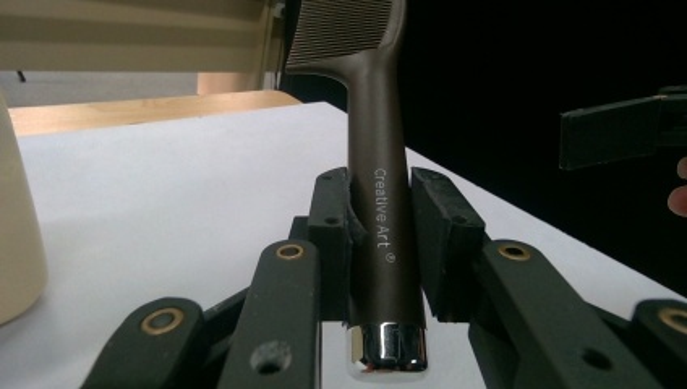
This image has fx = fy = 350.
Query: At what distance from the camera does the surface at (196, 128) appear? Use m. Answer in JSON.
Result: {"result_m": 0.354}
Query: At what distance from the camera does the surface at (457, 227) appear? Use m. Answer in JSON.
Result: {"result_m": 0.070}
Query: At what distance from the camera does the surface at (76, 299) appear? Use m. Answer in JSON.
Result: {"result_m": 0.175}
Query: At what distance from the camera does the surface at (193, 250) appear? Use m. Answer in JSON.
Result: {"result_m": 0.221}
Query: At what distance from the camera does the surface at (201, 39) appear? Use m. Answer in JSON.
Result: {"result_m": 1.435}
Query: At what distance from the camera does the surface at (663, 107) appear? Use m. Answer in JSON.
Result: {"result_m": 0.142}
